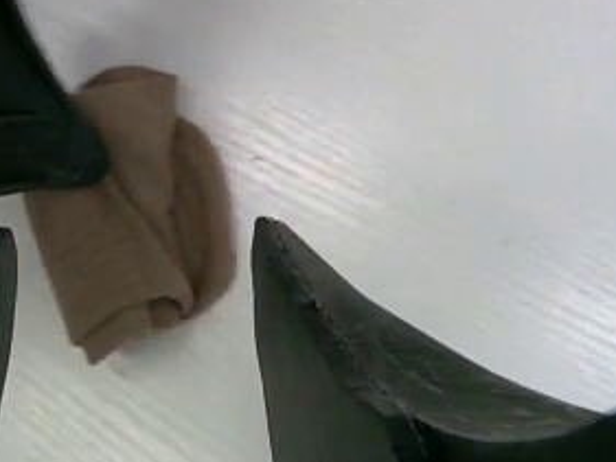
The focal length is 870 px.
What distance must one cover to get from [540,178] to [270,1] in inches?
4.33

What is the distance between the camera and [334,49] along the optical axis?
1.004 ft

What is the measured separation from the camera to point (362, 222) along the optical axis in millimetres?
299

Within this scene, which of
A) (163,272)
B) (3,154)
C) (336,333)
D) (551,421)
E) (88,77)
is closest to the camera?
(551,421)

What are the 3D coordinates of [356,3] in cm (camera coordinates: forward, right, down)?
(30.7, 1.7, -8.1)

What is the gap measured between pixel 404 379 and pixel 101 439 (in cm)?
23.7

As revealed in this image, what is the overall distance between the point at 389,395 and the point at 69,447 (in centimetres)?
24.7

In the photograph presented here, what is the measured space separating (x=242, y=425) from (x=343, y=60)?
0.129 m

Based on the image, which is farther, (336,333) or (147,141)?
(147,141)

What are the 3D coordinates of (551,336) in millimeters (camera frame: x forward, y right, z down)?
(289, 74, 32)

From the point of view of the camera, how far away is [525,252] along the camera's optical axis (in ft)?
0.959

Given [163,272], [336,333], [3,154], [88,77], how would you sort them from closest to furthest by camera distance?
[336,333]
[3,154]
[163,272]
[88,77]

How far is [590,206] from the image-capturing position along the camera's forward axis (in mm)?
291

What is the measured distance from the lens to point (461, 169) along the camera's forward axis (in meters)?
0.297

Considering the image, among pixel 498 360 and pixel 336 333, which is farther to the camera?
pixel 498 360

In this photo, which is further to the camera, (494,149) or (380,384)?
(494,149)

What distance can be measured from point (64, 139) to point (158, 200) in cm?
4.0

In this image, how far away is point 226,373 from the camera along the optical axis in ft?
0.981

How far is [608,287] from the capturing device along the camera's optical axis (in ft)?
0.947

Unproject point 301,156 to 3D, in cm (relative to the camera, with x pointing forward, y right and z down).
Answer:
(30.3, -0.3, -2.6)

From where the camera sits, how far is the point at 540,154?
0.295m

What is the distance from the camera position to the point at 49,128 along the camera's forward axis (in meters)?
0.257

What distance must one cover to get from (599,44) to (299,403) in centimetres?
22.8
